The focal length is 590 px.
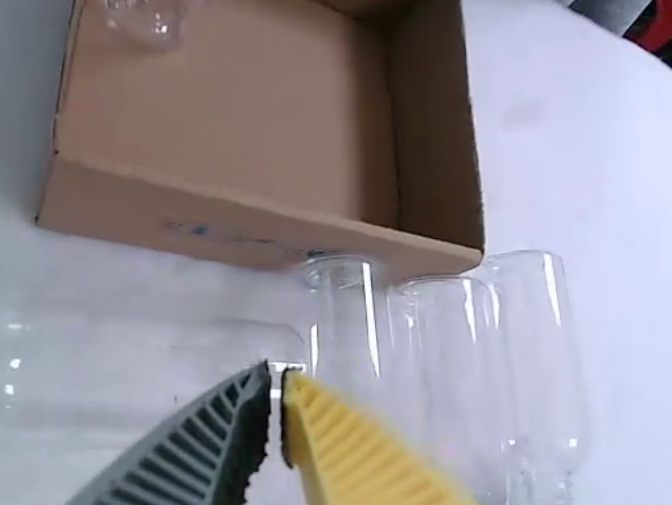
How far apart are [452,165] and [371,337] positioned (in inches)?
3.29

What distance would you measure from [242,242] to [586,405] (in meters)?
0.207

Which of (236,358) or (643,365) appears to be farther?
(643,365)

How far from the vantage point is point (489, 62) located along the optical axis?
0.377 metres

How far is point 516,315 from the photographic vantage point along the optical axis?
12.27 inches

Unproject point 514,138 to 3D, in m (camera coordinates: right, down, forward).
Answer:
(0.107, -0.068, 0.363)

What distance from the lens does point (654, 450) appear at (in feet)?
1.067

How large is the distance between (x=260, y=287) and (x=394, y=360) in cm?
6.7

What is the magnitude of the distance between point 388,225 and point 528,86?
17.0 centimetres

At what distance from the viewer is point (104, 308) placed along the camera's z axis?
20.9cm

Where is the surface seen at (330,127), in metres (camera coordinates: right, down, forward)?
(-0.003, -0.061, 0.295)

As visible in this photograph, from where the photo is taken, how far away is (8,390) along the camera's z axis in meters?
0.185

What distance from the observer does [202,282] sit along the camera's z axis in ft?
0.755

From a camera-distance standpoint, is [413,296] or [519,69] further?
[519,69]

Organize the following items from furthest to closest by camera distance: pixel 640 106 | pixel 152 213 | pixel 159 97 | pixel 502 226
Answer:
pixel 640 106 > pixel 502 226 > pixel 159 97 > pixel 152 213

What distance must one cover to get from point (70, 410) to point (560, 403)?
0.230 metres

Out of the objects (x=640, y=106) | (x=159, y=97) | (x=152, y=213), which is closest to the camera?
(x=152, y=213)

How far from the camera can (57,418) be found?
18.9cm

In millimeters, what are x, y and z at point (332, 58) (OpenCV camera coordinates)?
(-2, -101, 312)

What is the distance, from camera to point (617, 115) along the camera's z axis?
42.8cm

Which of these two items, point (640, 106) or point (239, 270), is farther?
point (640, 106)

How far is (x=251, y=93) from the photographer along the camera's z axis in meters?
0.279

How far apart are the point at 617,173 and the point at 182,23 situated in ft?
0.954
